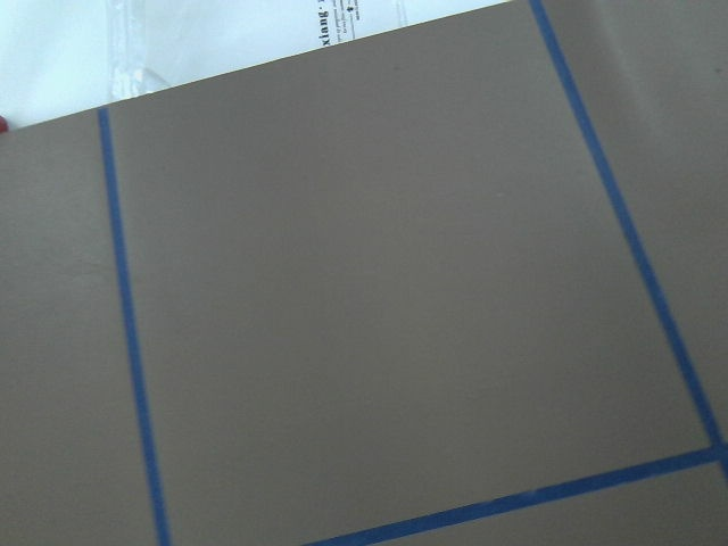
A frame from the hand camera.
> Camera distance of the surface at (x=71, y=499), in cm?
It's about 39.5 centimeters away.
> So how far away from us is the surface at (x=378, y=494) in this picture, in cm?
The depth is 37.4 centimeters.
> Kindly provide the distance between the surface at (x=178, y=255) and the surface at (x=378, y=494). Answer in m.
approx 0.244 meters
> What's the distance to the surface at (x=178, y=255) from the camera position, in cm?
Close to 43.4 centimeters.
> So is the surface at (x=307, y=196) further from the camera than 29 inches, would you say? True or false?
false
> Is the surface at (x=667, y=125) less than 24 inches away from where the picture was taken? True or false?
true
